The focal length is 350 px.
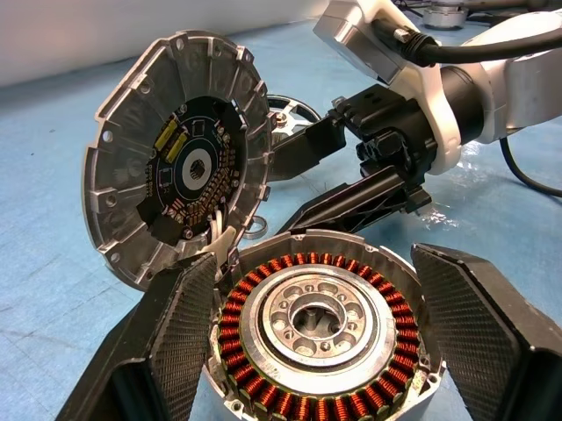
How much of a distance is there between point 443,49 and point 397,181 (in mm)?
60

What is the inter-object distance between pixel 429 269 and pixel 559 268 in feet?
0.46

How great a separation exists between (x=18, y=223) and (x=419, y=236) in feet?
0.80

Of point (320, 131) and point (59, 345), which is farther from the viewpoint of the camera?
point (320, 131)

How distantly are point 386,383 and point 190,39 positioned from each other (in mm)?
118

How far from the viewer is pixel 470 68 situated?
0.17m

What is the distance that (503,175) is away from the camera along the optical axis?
10.06 inches

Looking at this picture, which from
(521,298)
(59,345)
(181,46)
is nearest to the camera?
(521,298)

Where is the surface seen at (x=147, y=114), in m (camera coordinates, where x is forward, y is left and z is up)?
(0.088, 0.034, 0.026)

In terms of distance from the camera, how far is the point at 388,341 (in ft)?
0.39

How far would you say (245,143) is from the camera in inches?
5.28

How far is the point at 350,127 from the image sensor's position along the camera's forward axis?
189 mm

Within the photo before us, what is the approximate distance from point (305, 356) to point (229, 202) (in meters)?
0.07

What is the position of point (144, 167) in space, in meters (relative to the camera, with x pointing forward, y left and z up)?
(0.094, 0.037, 0.013)

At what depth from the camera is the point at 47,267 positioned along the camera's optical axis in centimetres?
18.4

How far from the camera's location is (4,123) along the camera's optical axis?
0.34 meters

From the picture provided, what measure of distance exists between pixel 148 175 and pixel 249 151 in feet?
0.16

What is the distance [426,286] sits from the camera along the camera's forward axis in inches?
4.15

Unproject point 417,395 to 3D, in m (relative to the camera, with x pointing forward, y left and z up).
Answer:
(0.105, -0.042, -0.056)

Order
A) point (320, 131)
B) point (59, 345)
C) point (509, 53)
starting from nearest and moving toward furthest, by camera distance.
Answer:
point (509, 53) < point (59, 345) < point (320, 131)

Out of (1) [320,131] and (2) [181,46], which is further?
(1) [320,131]

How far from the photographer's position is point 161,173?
0.10m

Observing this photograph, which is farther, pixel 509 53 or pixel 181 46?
pixel 509 53
